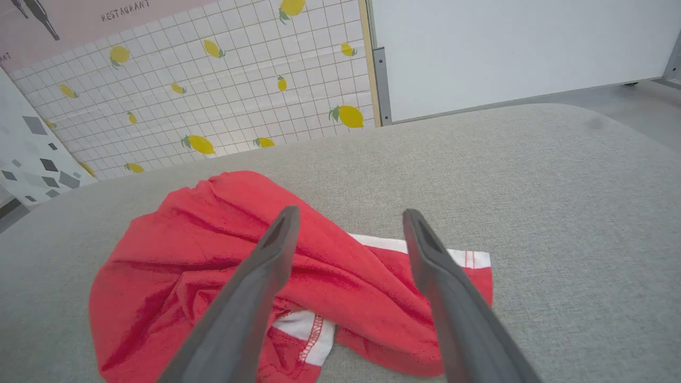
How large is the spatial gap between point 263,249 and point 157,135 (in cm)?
115.1

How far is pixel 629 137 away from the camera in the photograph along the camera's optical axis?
29.4 centimetres

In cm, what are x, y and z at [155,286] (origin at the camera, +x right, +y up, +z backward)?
(-14.8, -7.7, -20.6)

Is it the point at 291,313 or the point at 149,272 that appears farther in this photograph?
the point at 149,272

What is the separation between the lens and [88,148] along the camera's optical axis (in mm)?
1031

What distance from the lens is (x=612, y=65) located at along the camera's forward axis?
915 mm

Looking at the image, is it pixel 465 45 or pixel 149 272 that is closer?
pixel 149 272

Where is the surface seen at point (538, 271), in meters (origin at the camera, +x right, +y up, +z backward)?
(0.139, -0.057, -0.181)

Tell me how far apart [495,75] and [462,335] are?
3.729 ft

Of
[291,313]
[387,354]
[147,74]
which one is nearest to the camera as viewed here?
[387,354]

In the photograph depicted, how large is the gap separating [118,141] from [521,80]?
155.8cm

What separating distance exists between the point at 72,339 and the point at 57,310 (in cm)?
5.2

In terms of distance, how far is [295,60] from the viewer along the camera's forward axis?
0.818 metres

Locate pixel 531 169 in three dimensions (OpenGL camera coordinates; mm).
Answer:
(196, 20, -267)

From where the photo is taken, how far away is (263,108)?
913 mm

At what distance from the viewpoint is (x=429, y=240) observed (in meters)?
0.089

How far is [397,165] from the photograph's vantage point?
0.317m

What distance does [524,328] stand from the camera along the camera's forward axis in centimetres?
15.5

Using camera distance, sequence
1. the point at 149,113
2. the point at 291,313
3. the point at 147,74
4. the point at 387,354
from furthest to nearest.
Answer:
the point at 149,113, the point at 147,74, the point at 291,313, the point at 387,354

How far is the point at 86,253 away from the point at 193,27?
74.1 centimetres

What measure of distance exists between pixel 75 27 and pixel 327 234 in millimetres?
1120

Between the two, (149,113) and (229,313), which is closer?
(229,313)

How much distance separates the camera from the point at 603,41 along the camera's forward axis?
34.32 inches
